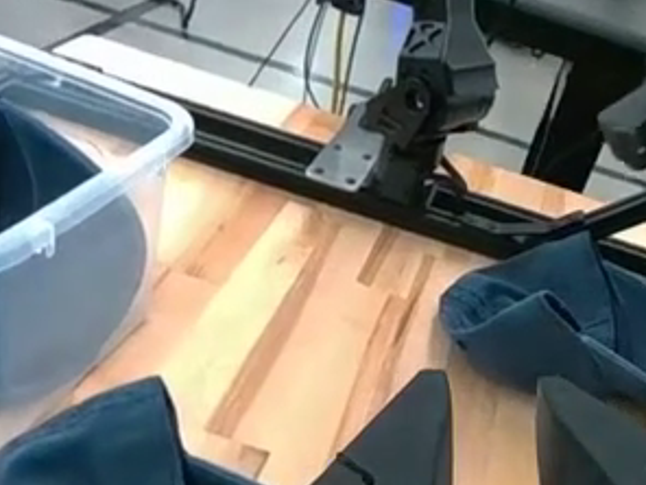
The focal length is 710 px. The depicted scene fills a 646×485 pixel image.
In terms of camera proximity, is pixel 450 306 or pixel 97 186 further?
pixel 450 306

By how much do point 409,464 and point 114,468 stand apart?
0.957 feet

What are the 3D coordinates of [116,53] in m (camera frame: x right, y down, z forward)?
(-0.222, -0.207, 0.838)

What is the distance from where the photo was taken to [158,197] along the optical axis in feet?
1.47

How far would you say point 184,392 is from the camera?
1.503ft

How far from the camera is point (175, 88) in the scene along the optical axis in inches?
31.29

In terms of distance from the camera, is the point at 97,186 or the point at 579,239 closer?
the point at 97,186

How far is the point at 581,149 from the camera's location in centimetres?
92.2

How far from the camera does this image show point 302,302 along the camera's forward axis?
0.55 meters

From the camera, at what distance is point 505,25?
0.87 metres

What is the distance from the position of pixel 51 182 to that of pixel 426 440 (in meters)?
0.43

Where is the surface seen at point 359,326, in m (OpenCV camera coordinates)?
(0.028, 0.063, 0.530)

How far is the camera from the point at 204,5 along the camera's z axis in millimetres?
3384

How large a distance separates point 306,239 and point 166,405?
0.913ft

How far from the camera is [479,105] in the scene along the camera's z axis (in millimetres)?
582

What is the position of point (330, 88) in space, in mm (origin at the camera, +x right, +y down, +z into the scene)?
(19, -267, 1264)

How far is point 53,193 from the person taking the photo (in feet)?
1.55

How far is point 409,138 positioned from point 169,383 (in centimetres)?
28.1

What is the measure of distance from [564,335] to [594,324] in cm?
11.3

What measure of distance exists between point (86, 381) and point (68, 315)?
0.07 meters
